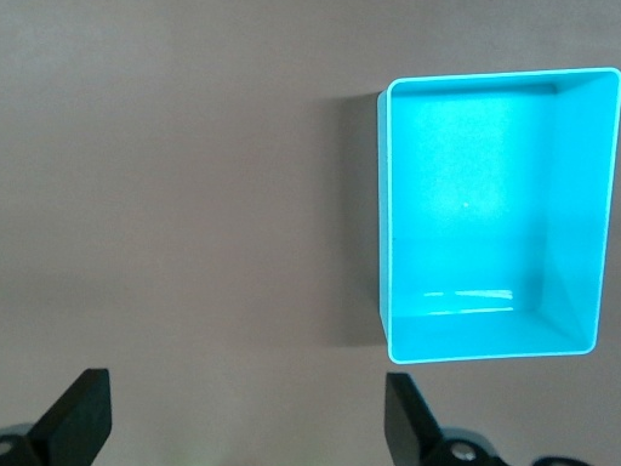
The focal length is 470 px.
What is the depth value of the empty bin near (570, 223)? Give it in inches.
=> about 23.2 in
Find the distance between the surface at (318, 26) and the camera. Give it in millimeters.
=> about 547 mm
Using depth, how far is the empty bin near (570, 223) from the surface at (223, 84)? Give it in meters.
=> about 0.456 m
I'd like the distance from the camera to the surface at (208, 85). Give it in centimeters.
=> about 55.8 cm
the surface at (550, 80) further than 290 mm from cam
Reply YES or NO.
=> YES
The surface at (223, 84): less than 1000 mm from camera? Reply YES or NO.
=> YES
